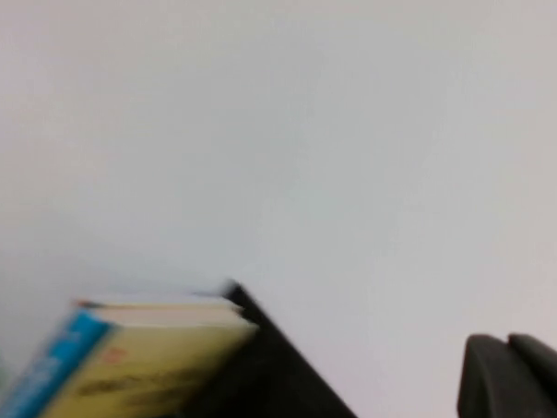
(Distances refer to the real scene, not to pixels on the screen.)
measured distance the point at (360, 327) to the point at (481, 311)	0.088m
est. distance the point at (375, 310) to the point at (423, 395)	0.069m
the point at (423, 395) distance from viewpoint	0.407m
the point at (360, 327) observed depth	0.423m
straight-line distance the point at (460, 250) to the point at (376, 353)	0.099m
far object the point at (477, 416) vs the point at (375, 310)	the point at (375, 310)
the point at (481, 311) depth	0.403m
